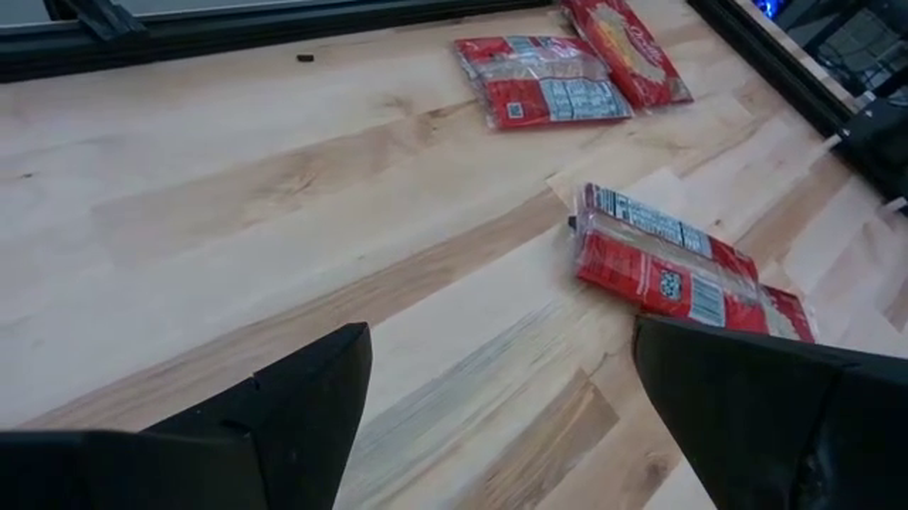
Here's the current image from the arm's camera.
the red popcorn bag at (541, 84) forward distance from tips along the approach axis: 332 mm.
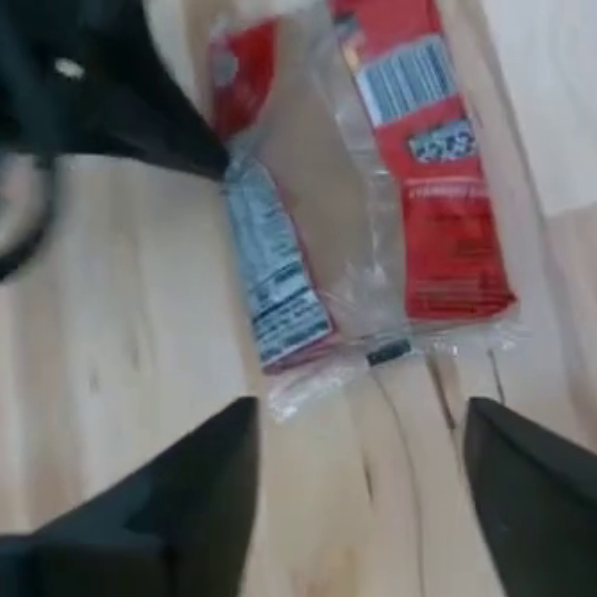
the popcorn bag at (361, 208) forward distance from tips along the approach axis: 152 mm.
